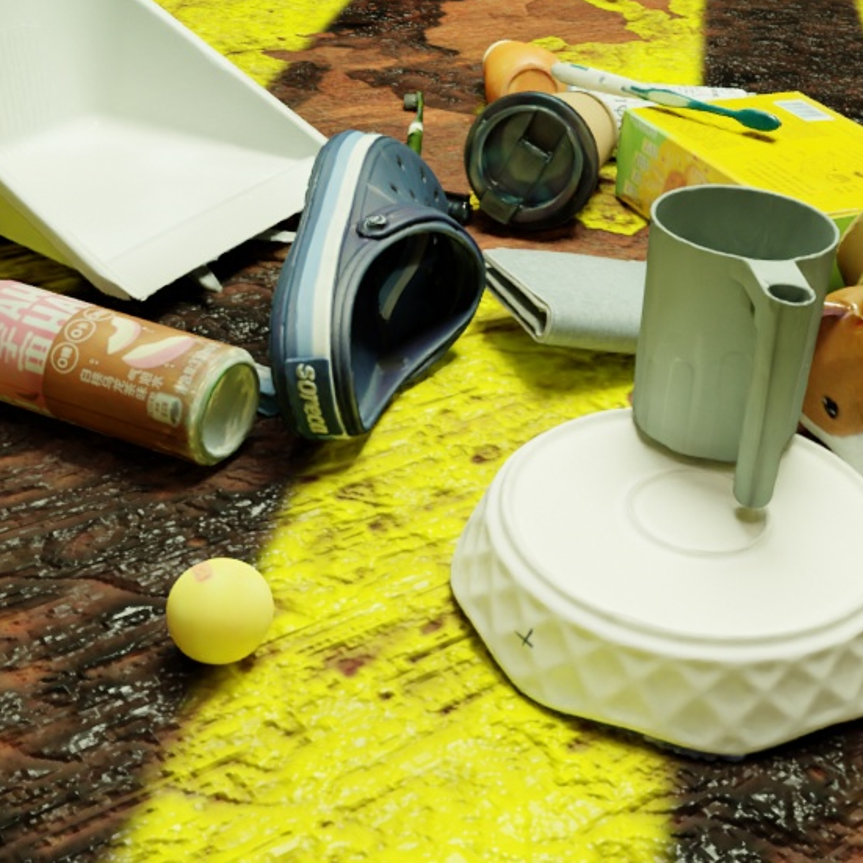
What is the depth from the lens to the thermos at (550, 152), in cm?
99.5
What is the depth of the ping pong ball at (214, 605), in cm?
55.5
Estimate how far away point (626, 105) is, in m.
1.070
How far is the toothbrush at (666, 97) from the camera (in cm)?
100.5
